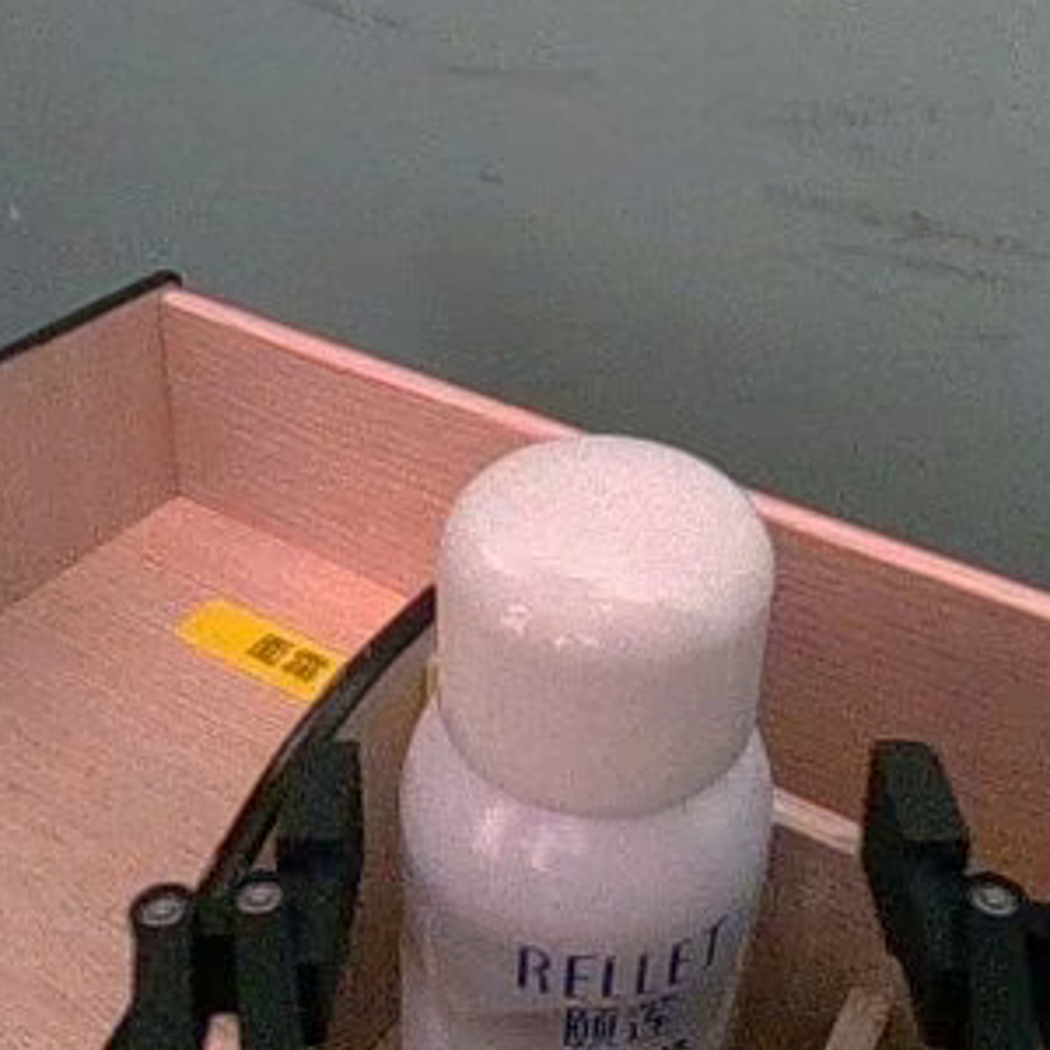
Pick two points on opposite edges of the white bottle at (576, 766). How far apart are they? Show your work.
Actual span ≈ 4.1 cm
Edge pixels: (407, 764), (768, 769)
Apparent span = √((768 - 407)² + (769 - 764)²) = 361 px
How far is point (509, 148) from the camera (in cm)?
34.2
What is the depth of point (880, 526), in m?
0.324
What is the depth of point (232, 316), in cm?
29.6
